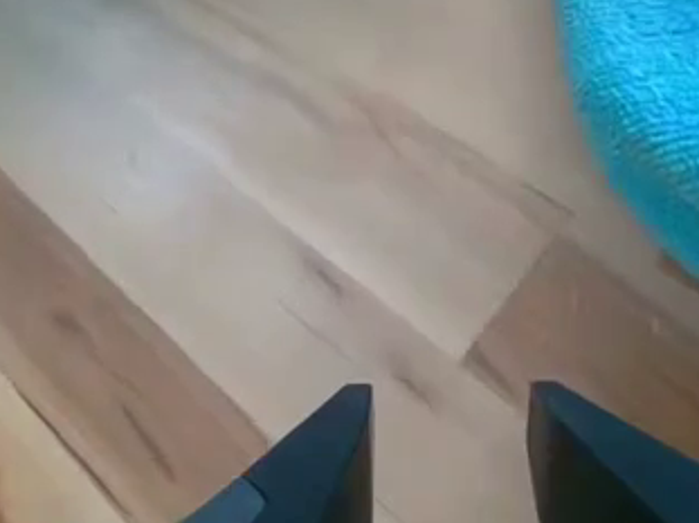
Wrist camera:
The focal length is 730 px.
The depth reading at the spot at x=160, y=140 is 0.220 meters.
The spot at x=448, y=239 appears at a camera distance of 0.177 meters.
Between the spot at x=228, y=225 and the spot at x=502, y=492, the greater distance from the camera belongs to the spot at x=228, y=225.
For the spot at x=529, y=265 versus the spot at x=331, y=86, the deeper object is the spot at x=331, y=86.
